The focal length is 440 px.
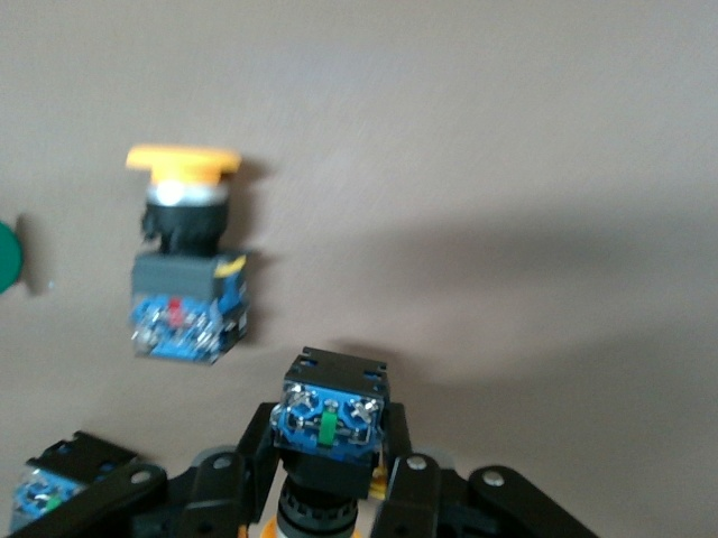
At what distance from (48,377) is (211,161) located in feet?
0.481

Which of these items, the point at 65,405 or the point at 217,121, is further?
the point at 65,405

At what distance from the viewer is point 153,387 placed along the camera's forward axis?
202 millimetres

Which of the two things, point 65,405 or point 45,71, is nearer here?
point 45,71

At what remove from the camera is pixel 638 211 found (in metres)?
0.160

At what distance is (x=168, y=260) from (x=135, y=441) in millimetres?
107

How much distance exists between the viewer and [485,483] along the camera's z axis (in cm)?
10.6

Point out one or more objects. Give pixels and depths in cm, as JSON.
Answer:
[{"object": "yellow button", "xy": [331, 417], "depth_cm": 13.7}]

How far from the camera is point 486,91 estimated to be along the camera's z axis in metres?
0.161

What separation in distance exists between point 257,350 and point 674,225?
0.173 meters

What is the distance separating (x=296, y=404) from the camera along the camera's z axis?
0.139 meters

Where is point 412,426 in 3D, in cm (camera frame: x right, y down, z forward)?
(2.2, 6.7, 18.6)

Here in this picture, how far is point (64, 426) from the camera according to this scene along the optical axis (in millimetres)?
212

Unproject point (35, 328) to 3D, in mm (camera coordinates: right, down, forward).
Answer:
(-156, 28, 206)

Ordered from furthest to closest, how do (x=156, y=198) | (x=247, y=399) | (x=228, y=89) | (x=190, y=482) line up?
(x=247, y=399), (x=228, y=89), (x=156, y=198), (x=190, y=482)

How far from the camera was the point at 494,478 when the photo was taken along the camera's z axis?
0.107m

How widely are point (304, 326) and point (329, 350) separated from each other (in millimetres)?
15

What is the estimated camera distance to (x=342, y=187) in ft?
0.572
